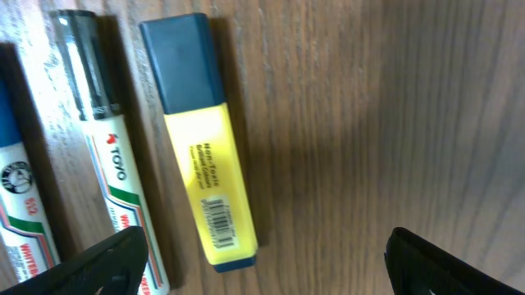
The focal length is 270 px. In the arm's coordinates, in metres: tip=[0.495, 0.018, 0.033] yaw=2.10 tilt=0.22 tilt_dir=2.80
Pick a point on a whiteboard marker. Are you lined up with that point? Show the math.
Whiteboard marker: at (75, 23)
Spot straight below the gripper: (251, 200)
Offset right in the image ≈ -0.062 m
Offset up in the image ≈ 0.074 m
Image right, in the arm's axes = (cos(yaw), sin(yaw)) = (cos(2.10), sin(2.10)) = (-0.505, 0.863)
Image up, in the arm's axes = (-sin(yaw), cos(yaw)) = (-0.863, -0.505)
Move = offset right * image right + offset up * image up = -0.062 * (-0.505, 0.863) + 0.074 * (-0.863, -0.505) = (-0.033, -0.091) m
New position = tip + move = (0.495, 0.018) + (-0.033, -0.091) = (0.462, -0.073) m
Length of the move = sqrt((-0.033)^2 + (-0.091)^2) = 0.097 m
Lined up (within 0.02 m)? 0.097 >= 0.02, so no
